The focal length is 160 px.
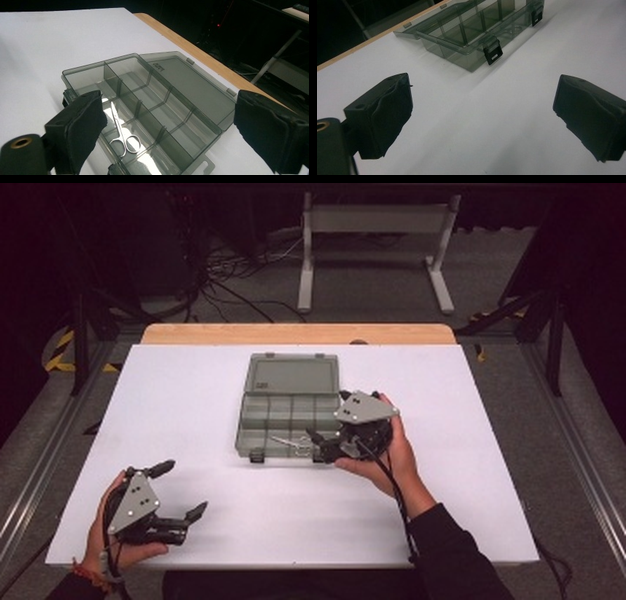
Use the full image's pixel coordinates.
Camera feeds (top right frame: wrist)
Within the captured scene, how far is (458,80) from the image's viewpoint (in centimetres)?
21.7

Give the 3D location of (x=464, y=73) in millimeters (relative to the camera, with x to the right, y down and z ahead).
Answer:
(-9, -19, 224)

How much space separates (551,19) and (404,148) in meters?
0.305

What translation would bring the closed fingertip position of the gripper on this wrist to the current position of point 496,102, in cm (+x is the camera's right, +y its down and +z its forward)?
(1.8, 1.0, 6.4)

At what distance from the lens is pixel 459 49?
20.1 cm

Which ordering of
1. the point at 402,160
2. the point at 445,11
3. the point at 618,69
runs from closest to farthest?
1. the point at 402,160
2. the point at 618,69
3. the point at 445,11

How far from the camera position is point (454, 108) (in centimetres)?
18.3

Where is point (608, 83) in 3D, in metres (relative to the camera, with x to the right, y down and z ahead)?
(0.144, -0.004, 0.163)

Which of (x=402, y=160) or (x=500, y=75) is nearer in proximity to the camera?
(x=402, y=160)

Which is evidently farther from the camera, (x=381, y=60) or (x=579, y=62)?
(x=381, y=60)

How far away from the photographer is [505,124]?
15.5 cm

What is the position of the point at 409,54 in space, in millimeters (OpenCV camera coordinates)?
(-118, -63, 302)

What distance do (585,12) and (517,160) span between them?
288 millimetres

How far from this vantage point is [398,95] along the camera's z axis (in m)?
0.082

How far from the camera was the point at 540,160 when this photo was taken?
12.6 cm

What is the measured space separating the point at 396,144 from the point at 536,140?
139mm

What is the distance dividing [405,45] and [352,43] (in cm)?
146.7

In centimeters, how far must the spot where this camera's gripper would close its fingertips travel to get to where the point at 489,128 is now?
5.6

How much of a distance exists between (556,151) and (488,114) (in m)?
0.070

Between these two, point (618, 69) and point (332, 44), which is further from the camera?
point (332, 44)

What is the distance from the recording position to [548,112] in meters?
0.155

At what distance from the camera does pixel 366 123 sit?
63 mm

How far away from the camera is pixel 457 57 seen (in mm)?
228

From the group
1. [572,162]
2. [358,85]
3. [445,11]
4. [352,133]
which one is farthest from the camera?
[445,11]

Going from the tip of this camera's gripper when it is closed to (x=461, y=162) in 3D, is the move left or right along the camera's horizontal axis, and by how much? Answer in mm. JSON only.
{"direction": "left", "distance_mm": 19}

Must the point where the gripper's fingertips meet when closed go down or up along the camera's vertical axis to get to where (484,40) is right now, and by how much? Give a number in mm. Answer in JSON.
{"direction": "up", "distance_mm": 68}

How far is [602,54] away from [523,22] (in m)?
0.120
